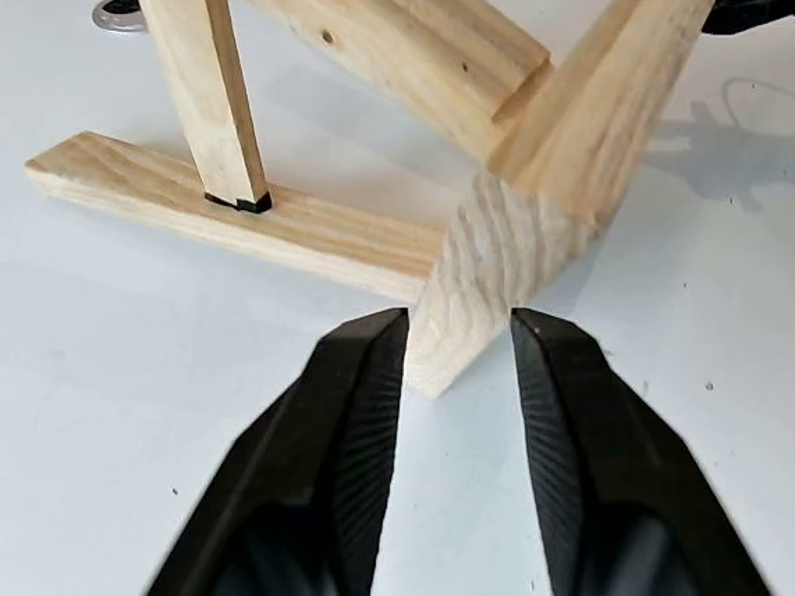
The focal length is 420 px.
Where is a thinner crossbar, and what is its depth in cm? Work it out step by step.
Position in the image: (210, 81)
Edges: (170, 87), (241, 64)
Size in pixels = sqrt((241 - 170)^2 + (87 - 64)^2) = 75 px
Actual size ≈ 2.9 cm
Distance = focal length * actual size / size in pixels = 420 * 2.9 / 75 = 16.2 cm
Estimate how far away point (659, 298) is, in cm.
22.9
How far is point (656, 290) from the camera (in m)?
0.232
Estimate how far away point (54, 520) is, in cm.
14.5
